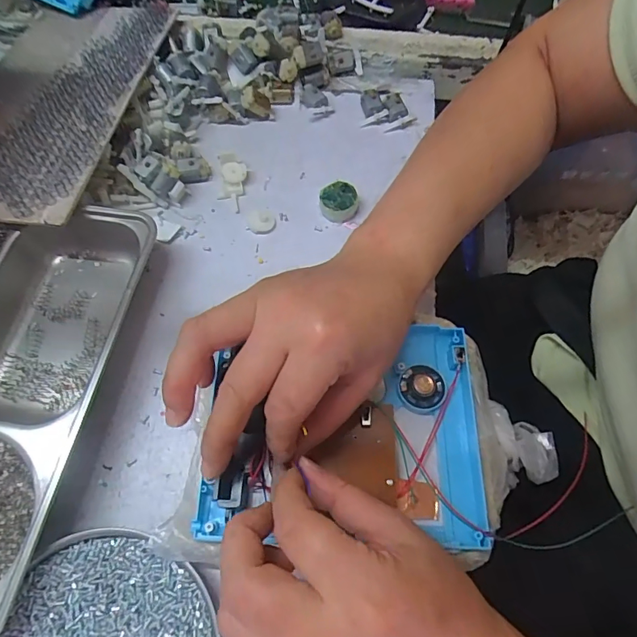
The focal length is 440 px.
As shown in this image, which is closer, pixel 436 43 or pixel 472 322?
pixel 472 322

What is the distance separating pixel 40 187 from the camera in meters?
0.33

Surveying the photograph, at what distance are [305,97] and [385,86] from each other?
0.09 metres

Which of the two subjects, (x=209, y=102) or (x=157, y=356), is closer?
(x=157, y=356)

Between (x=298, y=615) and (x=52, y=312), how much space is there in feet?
0.94

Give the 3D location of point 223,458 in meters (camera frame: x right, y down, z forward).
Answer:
(-0.047, 0.069, 0.218)

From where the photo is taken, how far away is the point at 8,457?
0.27 metres

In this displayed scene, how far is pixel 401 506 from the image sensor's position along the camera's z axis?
256mm

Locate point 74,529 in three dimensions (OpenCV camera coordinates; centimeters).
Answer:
(-15.3, 13.2, 27.7)

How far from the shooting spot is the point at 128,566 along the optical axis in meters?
0.26

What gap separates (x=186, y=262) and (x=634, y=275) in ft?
1.01

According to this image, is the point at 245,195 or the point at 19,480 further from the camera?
the point at 245,195

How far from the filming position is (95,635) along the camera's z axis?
0.796ft

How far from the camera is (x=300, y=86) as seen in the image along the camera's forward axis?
1.461 ft

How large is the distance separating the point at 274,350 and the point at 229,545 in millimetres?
85

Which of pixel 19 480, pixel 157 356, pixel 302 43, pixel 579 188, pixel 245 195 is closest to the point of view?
pixel 19 480

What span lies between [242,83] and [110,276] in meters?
0.24

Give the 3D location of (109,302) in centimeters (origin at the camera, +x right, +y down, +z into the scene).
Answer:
(-16.4, -1.2, 34.7)

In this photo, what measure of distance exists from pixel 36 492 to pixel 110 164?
26.7 cm

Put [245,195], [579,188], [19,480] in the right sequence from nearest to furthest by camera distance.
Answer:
1. [19,480]
2. [245,195]
3. [579,188]

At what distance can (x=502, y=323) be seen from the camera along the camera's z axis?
405 mm

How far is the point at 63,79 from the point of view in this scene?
0.39 metres

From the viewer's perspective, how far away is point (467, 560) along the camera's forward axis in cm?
23.9
